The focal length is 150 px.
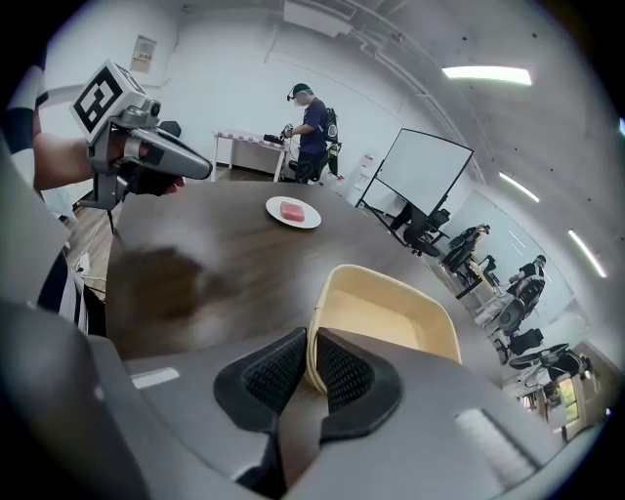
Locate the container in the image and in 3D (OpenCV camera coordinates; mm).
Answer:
(390, 317), at (91, 77, 153)

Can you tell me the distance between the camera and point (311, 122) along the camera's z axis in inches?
54.61

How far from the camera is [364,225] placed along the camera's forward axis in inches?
21.78

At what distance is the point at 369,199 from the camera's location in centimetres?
348.7

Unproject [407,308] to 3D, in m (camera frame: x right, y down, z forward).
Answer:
(0.114, 0.067, 0.153)

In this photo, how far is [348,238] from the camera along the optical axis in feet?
1.38

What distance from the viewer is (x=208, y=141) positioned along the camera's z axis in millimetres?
1904

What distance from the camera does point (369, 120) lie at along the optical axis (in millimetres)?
2205

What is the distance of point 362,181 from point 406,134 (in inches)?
54.00

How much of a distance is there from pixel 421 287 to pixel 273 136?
222.8 centimetres

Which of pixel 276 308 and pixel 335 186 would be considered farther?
pixel 335 186

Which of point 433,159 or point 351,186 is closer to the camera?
point 433,159

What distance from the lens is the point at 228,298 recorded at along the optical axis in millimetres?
179

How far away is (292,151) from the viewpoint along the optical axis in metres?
2.50

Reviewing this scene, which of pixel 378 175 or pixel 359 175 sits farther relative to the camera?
pixel 359 175

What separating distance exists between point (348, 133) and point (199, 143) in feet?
9.01

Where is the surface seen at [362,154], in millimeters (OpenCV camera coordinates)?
(1058, -2056, 2699)

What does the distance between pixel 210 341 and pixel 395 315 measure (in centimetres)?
21.8
